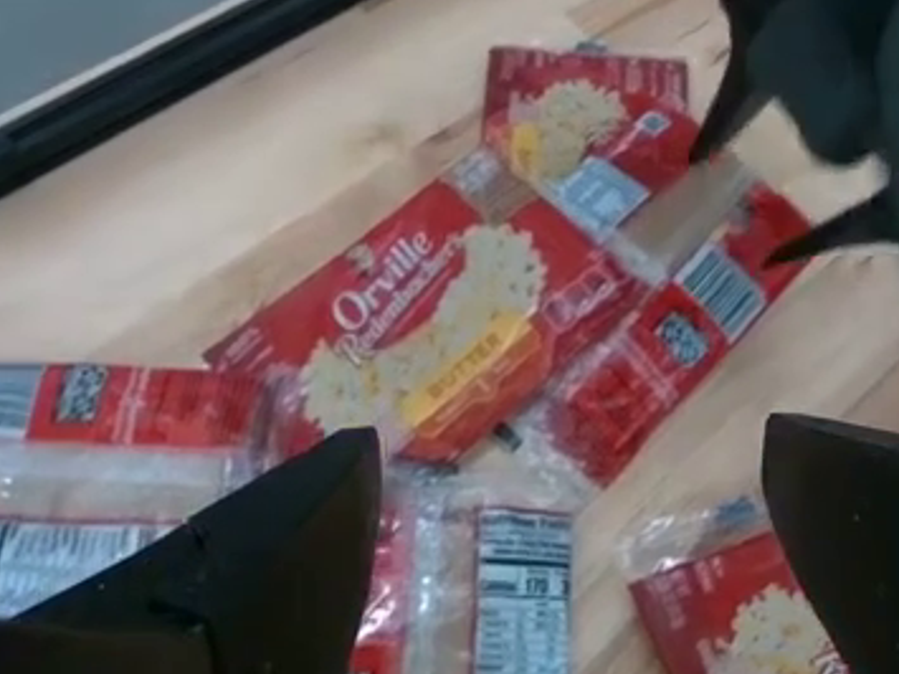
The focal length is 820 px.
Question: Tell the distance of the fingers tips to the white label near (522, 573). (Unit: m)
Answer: 0.205

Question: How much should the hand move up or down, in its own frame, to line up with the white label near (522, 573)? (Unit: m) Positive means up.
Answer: -0.137

